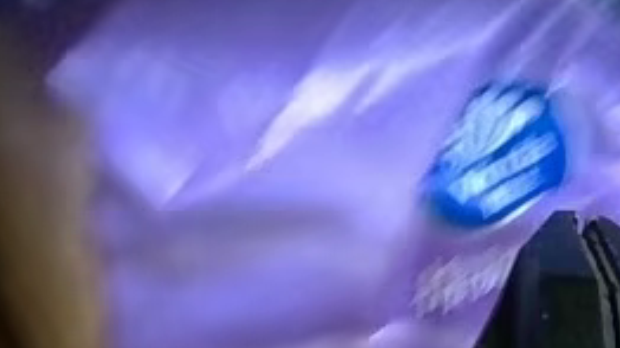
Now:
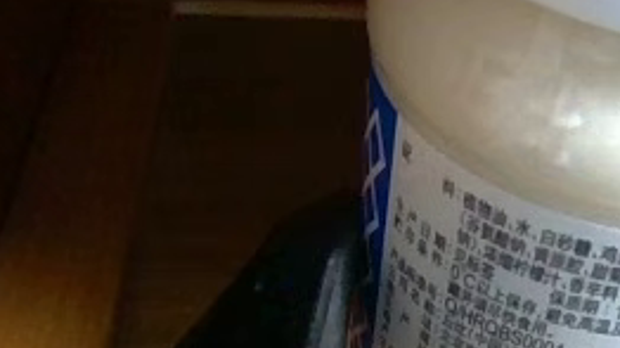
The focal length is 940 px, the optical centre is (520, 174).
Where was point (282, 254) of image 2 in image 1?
on the gripper
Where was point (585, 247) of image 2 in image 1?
out of view
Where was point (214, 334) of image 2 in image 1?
on the gripper
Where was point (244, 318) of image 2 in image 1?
on the gripper
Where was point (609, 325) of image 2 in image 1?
out of view
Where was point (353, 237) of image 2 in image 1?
on the gripper
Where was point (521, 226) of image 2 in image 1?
out of view
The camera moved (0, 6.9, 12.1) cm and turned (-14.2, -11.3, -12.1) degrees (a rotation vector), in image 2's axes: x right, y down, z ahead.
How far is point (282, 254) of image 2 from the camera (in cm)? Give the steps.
In image 1: it moves with the camera, so can't triangulate
Estimated depth: about 9.1 cm
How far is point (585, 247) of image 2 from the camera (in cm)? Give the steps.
In image 1: out of view, so can't triangulate
Estimated depth: about 7.7 cm
